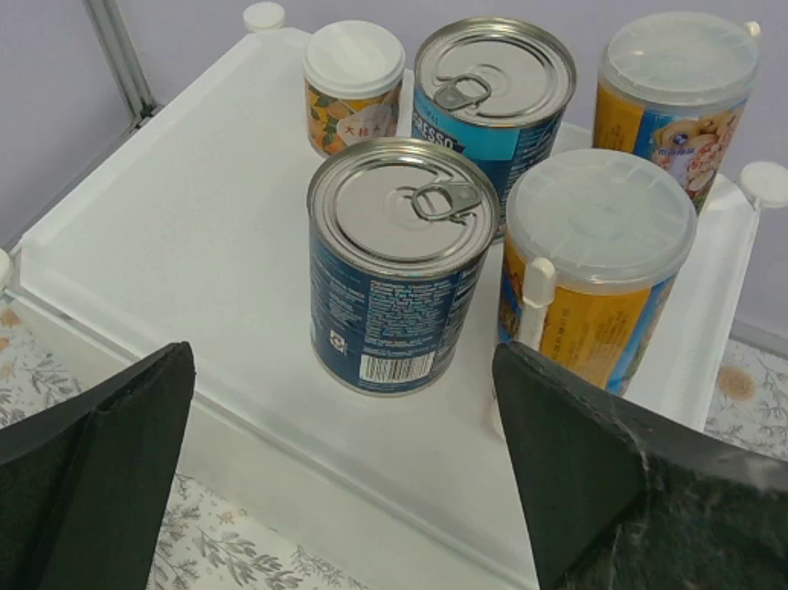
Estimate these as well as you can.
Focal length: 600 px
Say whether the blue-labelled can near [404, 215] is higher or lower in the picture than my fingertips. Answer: higher
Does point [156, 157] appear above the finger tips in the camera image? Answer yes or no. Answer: yes
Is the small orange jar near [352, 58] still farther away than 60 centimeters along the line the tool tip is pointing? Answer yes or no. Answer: no
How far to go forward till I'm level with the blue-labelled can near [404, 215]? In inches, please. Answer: about 4.4 inches
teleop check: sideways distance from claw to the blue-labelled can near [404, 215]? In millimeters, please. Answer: right by 26 millimeters
